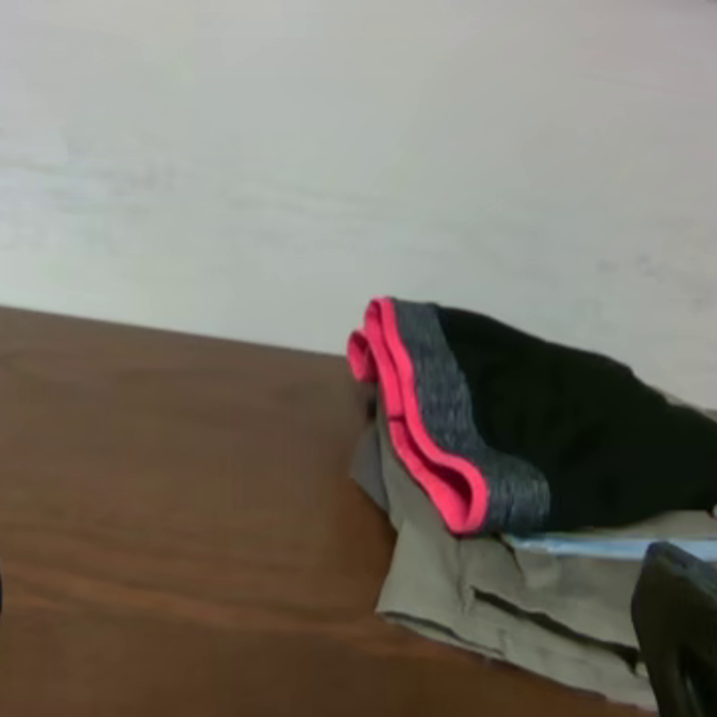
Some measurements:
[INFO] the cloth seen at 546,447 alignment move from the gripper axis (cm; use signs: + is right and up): (13.6, -13.9)
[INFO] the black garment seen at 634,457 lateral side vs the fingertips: right
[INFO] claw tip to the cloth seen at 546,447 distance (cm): 32.3
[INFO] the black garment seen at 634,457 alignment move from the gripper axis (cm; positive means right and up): (19.0, -14.6)
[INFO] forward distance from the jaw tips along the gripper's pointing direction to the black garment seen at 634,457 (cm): 25.8
